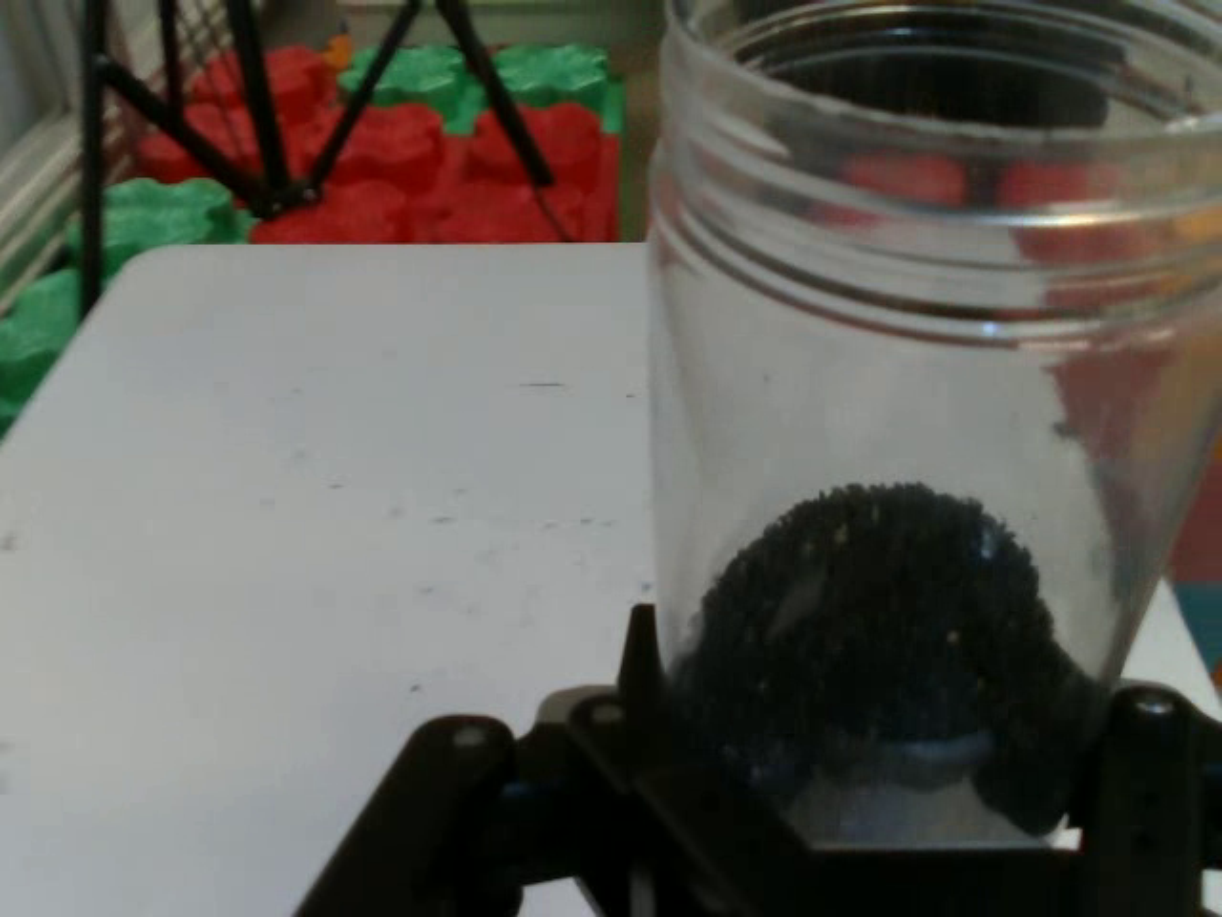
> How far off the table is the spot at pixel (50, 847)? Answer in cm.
0.0
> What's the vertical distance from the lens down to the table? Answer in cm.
39.4
